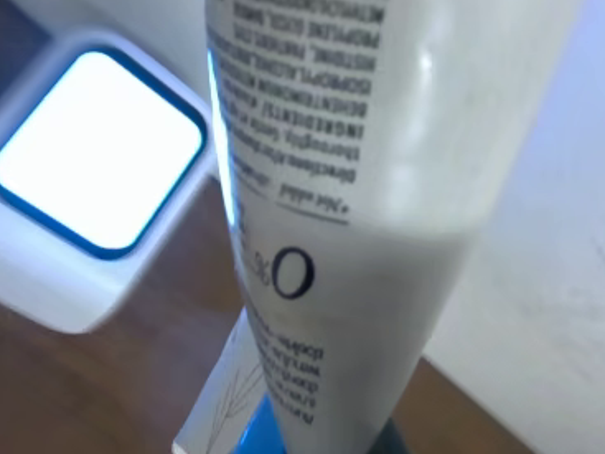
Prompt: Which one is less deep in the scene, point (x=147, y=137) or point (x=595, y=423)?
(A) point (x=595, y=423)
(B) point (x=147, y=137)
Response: (B)

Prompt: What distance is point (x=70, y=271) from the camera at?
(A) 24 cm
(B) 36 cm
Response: (A)

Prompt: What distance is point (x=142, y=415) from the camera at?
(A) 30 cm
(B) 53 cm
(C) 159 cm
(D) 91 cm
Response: (A)

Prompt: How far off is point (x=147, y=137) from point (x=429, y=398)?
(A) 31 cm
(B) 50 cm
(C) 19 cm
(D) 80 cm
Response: (A)

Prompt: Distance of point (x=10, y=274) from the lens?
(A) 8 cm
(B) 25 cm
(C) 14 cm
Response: (B)

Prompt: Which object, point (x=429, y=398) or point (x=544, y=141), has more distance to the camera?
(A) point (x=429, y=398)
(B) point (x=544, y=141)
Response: (A)

